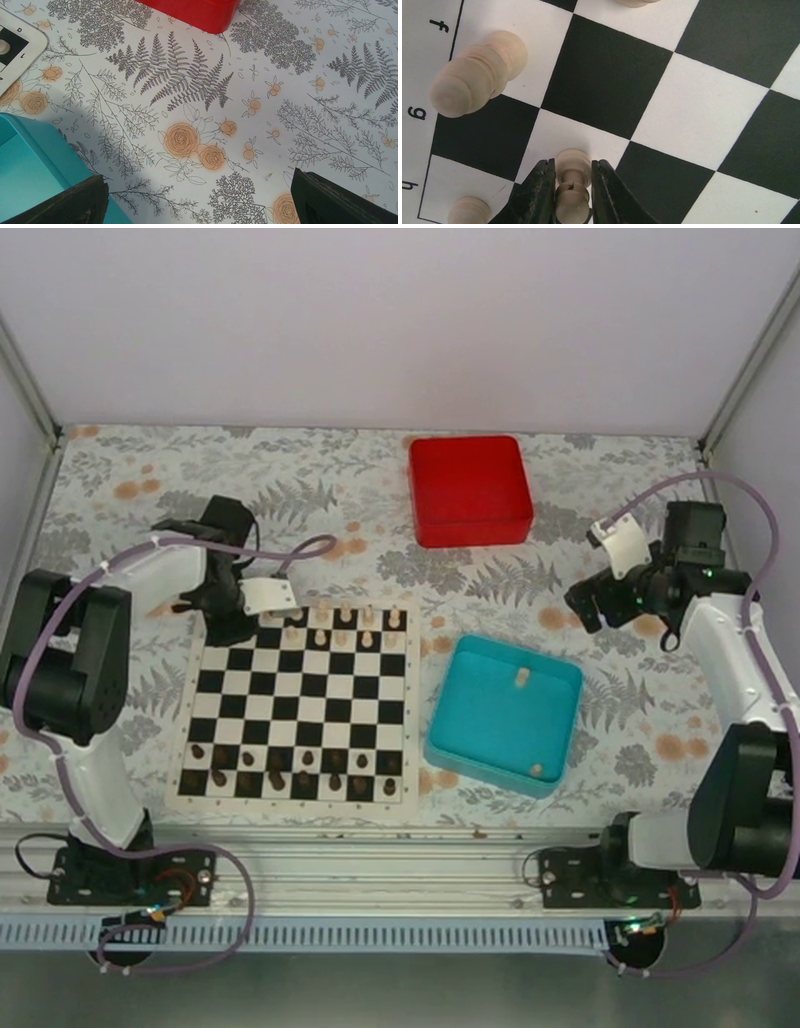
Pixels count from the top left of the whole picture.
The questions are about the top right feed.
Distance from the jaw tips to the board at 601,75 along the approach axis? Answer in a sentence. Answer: Projected onto the approach axis, the distance from the fingertips to the board at 601,75 comes to 0.5 inches.
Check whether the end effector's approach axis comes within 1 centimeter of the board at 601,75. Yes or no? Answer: no
